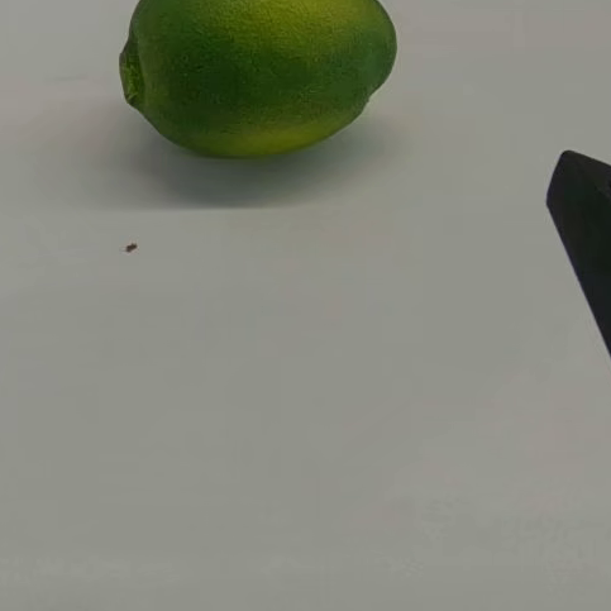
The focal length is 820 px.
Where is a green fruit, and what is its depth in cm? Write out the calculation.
Pixel: (256, 63)
Edge pixels: (123, 51), (395, 51)
Apparent size = 395 - 123 = 272 px
Actual size ≈ 8.5 cm
Distance = focal length · actual size / apparent size = 820 · 8.5 / 272 = 25.6 cm
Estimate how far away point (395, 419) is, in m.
0.200
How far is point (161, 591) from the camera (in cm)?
17.0
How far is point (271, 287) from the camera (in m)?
0.234
